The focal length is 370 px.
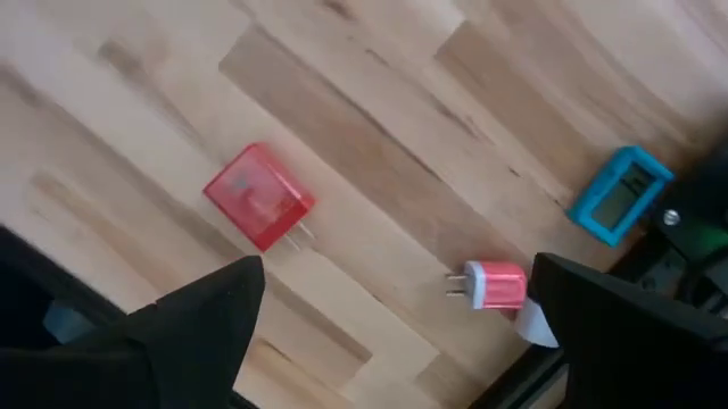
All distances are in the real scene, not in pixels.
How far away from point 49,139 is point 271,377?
230mm

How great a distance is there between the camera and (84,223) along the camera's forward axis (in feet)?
0.841

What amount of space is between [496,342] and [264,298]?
0.590 feet

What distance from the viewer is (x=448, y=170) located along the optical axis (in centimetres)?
25.8

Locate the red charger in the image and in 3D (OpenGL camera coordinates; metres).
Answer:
(259, 193), at (-0.069, 0.007, -0.228)

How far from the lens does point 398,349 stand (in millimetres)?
282

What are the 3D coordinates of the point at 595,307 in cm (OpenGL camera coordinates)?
(5.1, -2.3, -8.2)

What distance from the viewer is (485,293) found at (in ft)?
0.800

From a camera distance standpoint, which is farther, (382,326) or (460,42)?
(382,326)

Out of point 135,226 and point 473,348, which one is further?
point 473,348

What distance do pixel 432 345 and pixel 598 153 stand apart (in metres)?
0.186

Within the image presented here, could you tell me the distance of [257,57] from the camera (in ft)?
0.787

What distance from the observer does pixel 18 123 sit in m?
0.243

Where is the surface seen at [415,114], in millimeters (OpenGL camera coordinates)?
(30, 61, -250)

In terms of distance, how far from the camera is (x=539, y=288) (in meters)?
0.105

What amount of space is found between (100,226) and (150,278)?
0.050 meters

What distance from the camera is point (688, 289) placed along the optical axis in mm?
253

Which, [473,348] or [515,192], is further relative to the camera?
[473,348]
